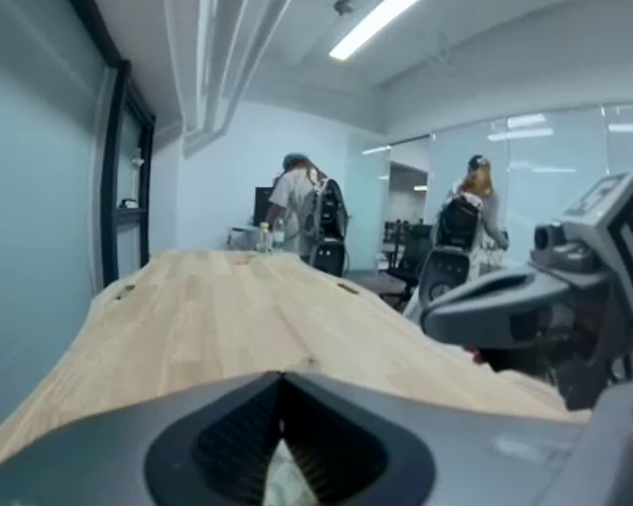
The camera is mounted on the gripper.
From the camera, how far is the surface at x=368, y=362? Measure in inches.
Somewhere near 15.3 in.
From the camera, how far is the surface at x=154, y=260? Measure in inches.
Somewhere near 33.3 in.
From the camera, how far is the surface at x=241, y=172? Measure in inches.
Somewhere near 119.1 in.
